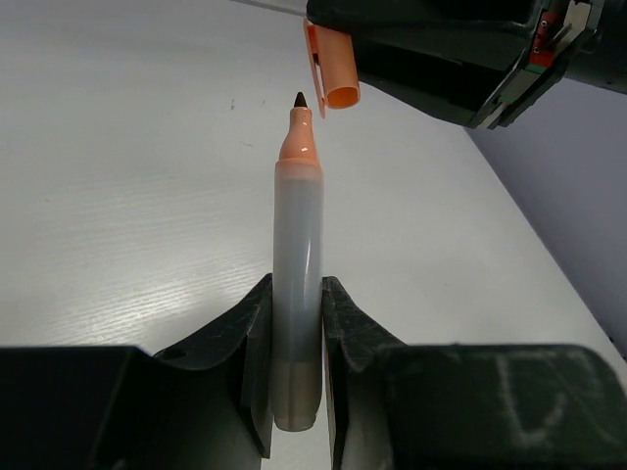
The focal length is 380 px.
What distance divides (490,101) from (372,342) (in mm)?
123

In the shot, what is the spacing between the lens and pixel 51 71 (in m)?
0.32

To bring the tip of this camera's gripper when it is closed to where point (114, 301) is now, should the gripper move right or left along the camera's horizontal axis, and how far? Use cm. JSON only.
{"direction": "left", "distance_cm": 13.0}

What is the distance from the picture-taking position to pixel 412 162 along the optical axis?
0.54m

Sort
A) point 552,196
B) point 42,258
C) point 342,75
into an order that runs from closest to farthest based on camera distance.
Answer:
point 342,75 → point 42,258 → point 552,196

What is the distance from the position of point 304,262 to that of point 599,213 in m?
0.69

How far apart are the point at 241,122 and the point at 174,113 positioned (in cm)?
6.9

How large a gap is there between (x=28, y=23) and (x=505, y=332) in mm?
577

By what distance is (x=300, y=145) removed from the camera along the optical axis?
0.378ft

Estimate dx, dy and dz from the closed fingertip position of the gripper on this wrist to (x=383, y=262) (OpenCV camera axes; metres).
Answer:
(0.077, 0.008, 0.260)

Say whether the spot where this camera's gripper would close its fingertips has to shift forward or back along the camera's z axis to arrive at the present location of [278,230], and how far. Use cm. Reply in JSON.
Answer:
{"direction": "back", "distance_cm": 3.5}

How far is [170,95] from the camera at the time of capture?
37.2 centimetres

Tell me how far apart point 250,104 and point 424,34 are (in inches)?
12.67

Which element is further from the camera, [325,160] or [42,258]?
[325,160]

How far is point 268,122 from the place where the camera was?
1.400ft

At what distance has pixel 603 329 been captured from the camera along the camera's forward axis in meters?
0.64

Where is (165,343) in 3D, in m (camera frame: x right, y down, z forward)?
(-0.103, 0.070, 0.259)

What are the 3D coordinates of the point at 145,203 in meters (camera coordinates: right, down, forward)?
(-0.135, -0.030, 0.302)

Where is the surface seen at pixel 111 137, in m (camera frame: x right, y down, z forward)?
(-0.171, -0.086, 0.316)

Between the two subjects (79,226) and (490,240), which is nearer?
(79,226)

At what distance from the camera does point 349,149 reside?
480mm

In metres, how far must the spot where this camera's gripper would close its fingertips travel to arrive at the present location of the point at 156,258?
0.18

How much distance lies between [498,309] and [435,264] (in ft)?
0.34

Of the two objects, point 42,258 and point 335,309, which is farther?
point 42,258

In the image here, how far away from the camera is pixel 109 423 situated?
1.22 inches

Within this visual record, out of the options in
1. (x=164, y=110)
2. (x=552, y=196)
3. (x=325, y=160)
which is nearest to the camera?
(x=164, y=110)

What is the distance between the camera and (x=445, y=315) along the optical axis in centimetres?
41.8
